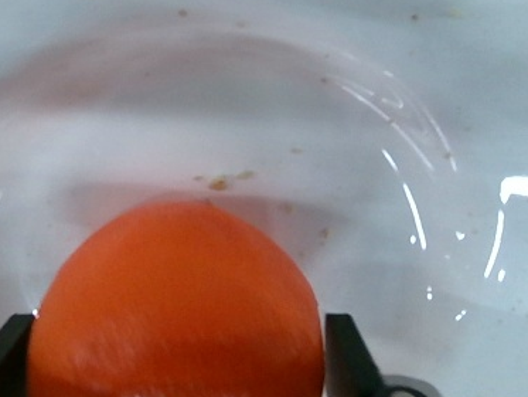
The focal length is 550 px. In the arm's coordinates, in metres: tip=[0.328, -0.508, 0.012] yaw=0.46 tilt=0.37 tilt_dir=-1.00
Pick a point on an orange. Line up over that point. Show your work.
Orange: at (171, 289)
Spot straight below the gripper: (182, 299)
Offset right in the picture ≈ 0.000 m
Offset up in the picture ≈ 0.042 m
Picture right, in the arm's axes = (cos(yaw), sin(yaw)) = (cos(0.46), sin(0.46)) = (0.896, 0.444)
Picture up, in the arm's axes = (-sin(yaw), cos(yaw)) = (-0.444, 0.896)
Move = offset right × picture right + offset up × picture up = 0.000 × (0.896, 0.444) + 0.042 × (-0.444, 0.896) = (-0.019, 0.038) m
Target = tip + move = (0.328, -0.508) + (-0.019, 0.038) = (0.309, -0.470) m
Length of the move = √((-0.019)² + 0.038²) = 0.042 m
Lined up to begin with (within 0.02 m)? 0.042 ≥ 0.02, so no
